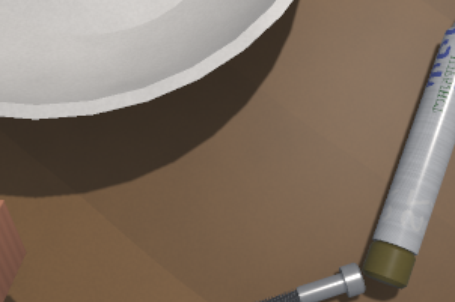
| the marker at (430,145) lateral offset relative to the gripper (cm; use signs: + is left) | -3 |
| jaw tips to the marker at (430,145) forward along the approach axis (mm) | 40 |
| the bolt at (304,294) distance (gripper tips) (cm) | 4 |
